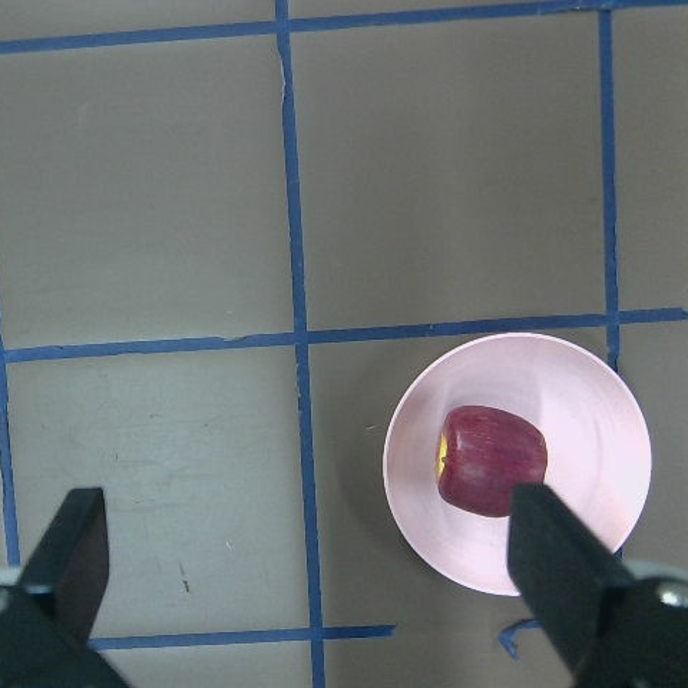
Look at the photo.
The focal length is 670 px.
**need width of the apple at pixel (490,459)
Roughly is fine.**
Roughly 6 centimetres.

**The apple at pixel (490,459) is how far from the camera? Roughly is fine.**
Roughly 45 centimetres.

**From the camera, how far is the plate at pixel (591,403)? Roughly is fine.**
Roughly 51 centimetres.

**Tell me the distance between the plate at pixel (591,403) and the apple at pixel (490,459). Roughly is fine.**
Roughly 12 centimetres.

